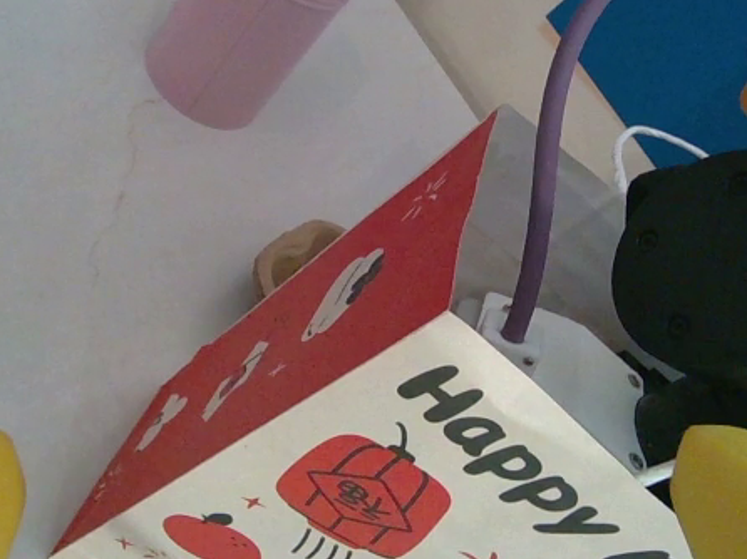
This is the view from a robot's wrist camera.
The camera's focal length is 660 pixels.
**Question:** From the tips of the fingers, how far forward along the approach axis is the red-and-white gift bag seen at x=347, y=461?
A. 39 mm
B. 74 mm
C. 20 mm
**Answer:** B

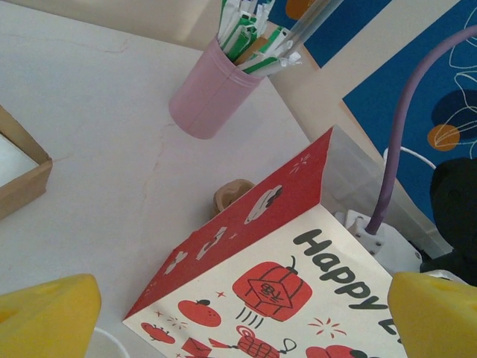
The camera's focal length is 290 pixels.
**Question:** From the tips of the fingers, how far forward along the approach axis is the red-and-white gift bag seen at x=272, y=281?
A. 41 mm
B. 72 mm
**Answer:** B

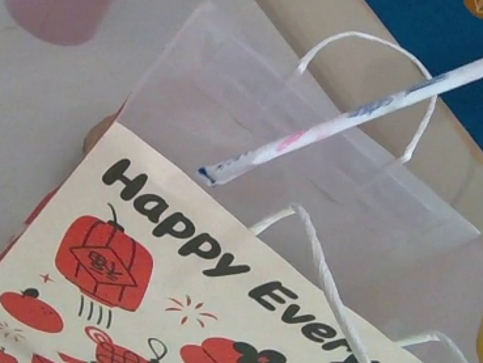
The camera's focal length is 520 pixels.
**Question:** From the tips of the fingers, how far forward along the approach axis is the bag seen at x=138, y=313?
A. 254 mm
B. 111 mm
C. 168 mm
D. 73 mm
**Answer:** B

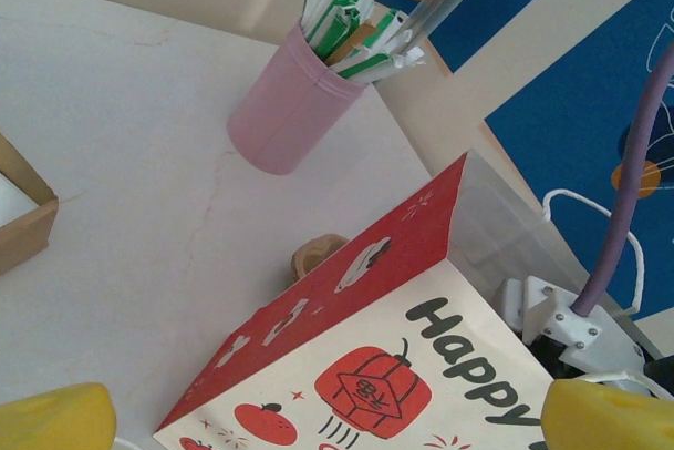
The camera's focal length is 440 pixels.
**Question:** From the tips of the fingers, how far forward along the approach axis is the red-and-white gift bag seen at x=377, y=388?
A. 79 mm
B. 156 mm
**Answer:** A

